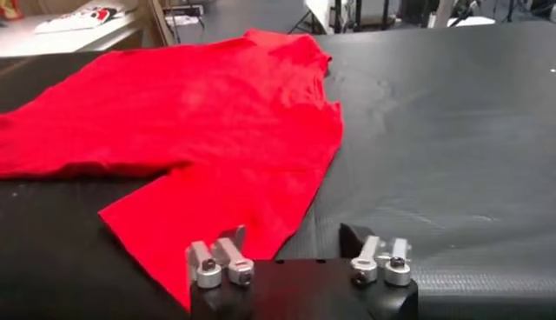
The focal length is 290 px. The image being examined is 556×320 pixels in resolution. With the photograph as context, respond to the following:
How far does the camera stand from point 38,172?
0.30 meters

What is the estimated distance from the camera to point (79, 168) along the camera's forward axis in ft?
0.99

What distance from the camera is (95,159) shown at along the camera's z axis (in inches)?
11.78

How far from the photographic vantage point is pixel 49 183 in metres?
0.30

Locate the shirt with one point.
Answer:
[201, 131]

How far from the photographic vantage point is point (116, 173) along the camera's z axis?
0.976 feet

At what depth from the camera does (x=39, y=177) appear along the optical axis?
307mm

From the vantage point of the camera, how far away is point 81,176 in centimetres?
30.4
